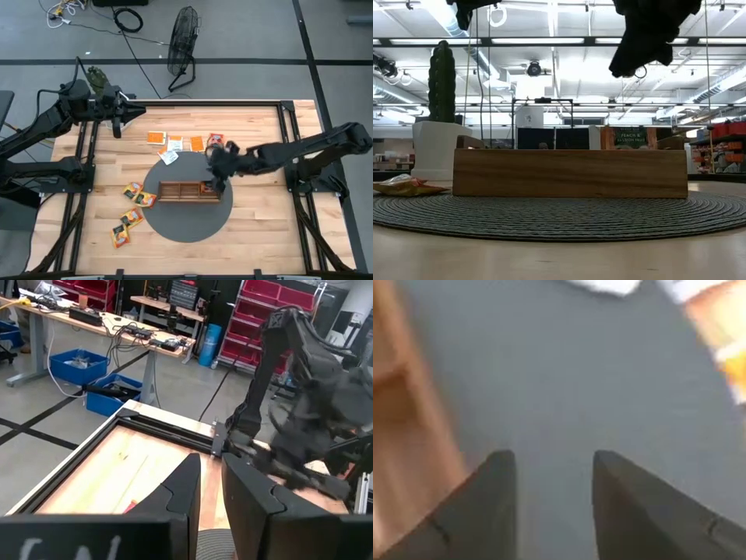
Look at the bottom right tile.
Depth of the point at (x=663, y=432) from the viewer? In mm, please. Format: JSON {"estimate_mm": 291}
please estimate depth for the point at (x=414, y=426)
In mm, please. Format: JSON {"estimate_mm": 283}
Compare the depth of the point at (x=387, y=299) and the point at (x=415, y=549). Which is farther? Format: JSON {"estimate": "point at (x=387, y=299)"}
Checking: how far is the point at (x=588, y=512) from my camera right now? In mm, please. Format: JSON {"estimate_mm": 277}
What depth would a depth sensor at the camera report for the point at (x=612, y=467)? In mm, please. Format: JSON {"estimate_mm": 98}
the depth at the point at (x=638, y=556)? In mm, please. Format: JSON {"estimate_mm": 84}
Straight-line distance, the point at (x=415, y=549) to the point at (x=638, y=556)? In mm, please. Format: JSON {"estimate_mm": 35}
